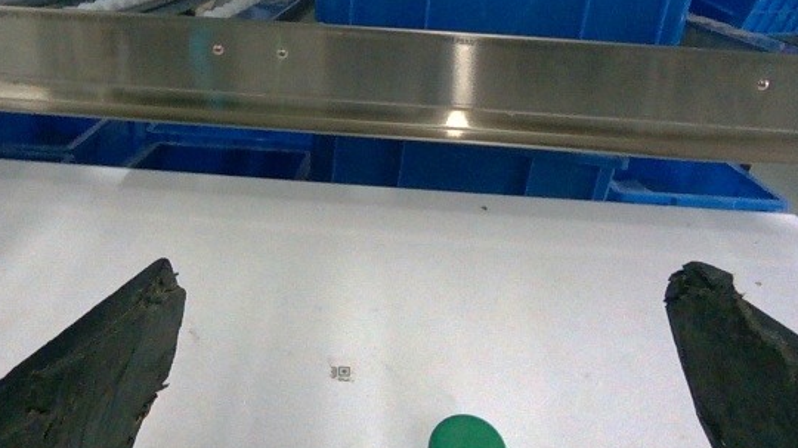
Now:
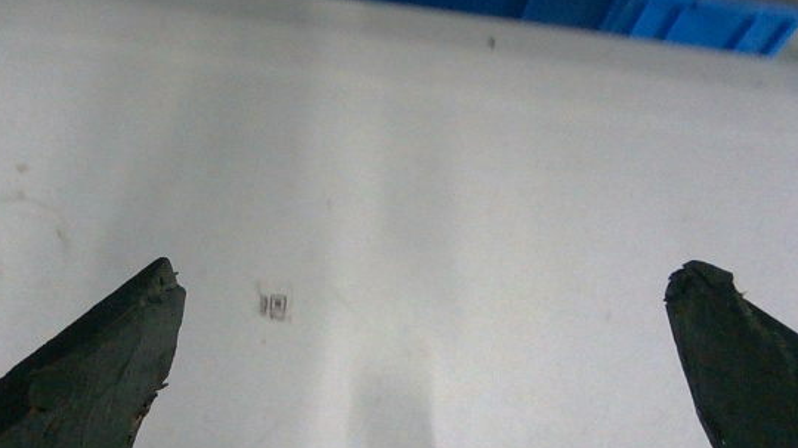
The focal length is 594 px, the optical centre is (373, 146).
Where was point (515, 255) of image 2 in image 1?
[515, 338]
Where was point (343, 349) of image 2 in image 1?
[392, 399]
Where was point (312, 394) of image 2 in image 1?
[372, 426]
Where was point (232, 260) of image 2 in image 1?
[310, 346]
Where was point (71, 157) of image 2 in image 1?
[196, 287]
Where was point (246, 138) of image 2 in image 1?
[315, 271]
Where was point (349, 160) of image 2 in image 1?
[389, 283]
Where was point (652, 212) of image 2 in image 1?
[620, 309]
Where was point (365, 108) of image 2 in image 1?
[398, 250]
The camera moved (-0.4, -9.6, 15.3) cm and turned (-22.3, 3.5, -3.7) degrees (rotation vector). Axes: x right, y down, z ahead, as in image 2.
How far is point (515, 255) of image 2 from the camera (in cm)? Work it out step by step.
In image 1: (515, 338)
Lens distortion: small
Corrected for the turn = (515, 338) rotated by (22.3, -3.5, 3.7) degrees = (466, 107)
Parallax in y = 107 − 255 = -148 px
Pixels from centre = 107 − 146 = -39 px
Depth = (focal length × move down − pixels from centre × move ahead) / parallax = (594 × (-9.6) − (-39) × 15.3) / (-148) = (-5702.4 − (-596.7)) / (-148) = -5105.7 / (-148) = 34.5 cm
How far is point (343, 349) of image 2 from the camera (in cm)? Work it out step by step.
In image 1: (392, 399)
Lens distortion: small
Corrected for the turn = (392, 399) rotated by (22.3, -3.5, 3.7) degrees = (347, 154)
Parallax in y = 154 − 349 = -195 px
Pixels from centre = 154 − 146 = 8 px
Depth = (focal length × move down − pixels from centre × move ahead) / parallax = (594 × (-9.6) − 8 × 15.3) / (-195) = (-5702.4 − 122.4) / (-195) = -5824.8 / (-195) = 29.9 cm
